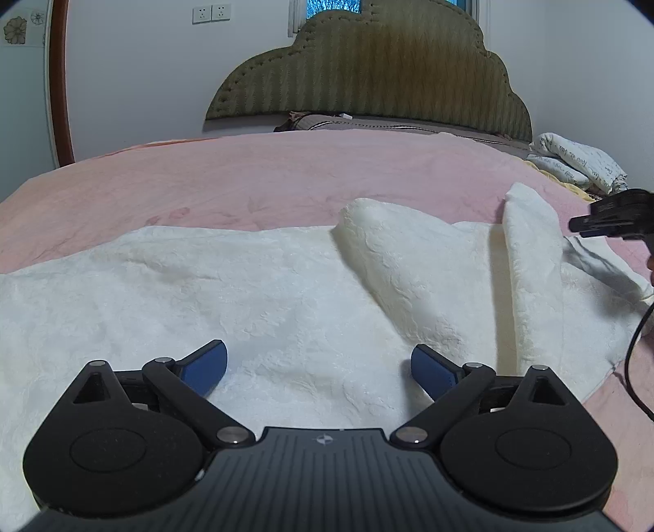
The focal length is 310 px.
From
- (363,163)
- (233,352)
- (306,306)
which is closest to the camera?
(233,352)

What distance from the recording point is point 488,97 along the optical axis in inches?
57.95

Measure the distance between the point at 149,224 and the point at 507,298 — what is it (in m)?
0.31

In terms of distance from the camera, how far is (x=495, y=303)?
16.2cm

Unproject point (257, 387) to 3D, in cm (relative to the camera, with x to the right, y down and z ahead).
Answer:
(-3.1, 5.1, 13.3)

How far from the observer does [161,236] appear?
7.67 inches

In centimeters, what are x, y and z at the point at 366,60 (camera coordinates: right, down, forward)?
(20.1, -103.7, 119.0)

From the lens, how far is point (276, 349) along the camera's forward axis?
0.15 m

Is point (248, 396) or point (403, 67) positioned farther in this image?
point (403, 67)

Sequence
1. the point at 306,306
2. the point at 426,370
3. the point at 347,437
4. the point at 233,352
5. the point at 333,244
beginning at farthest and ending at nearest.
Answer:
the point at 333,244
the point at 306,306
the point at 233,352
the point at 426,370
the point at 347,437

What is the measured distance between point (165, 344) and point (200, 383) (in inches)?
1.79

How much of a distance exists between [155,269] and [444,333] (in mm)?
175

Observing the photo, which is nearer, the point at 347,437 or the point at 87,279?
the point at 347,437

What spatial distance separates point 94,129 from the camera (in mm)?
1003

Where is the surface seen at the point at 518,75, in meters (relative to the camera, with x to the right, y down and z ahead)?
(1.321, -1.369, 1.429)

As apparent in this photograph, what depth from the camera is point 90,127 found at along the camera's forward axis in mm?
988

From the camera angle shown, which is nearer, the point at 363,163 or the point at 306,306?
the point at 306,306

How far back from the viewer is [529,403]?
0.06 meters

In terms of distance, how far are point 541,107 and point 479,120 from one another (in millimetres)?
747

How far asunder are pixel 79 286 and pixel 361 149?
1.609ft

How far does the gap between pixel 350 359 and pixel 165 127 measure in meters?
1.43

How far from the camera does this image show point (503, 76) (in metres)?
1.41

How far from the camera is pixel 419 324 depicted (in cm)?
16.0
